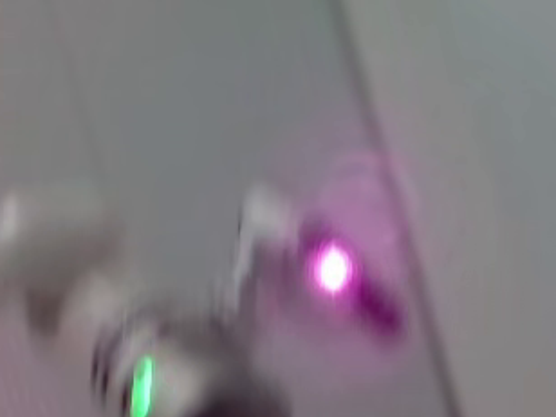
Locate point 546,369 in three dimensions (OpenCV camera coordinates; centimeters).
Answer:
(27.3, 16.4, 109.9)

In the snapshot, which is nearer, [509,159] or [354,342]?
[509,159]

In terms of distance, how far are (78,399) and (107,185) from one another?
29.5cm

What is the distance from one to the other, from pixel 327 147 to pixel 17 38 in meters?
0.450

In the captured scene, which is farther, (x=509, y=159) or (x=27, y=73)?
(x=27, y=73)

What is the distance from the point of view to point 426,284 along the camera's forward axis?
146.3 cm

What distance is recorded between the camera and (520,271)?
1092 millimetres

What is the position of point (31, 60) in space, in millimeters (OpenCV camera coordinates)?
(-336, -204, 1535)

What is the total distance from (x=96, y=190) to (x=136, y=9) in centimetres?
25.6

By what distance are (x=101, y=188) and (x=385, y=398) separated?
485 mm

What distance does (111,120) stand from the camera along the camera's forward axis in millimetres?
1530

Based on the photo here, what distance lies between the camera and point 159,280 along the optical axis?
1.520 m

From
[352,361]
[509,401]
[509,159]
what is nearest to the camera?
[509,159]

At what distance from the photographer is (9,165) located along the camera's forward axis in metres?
1.530

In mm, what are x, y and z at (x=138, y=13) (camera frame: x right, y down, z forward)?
(-193, -271, 1534)

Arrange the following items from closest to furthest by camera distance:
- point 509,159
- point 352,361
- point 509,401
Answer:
1. point 509,159
2. point 509,401
3. point 352,361

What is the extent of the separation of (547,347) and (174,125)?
667mm

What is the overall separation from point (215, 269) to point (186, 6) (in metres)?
0.369

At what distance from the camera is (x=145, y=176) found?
5.005 ft

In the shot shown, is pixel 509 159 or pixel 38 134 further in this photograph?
pixel 38 134

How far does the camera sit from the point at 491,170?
1082mm

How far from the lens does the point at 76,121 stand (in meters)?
1.530

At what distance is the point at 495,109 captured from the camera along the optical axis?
1.026 m
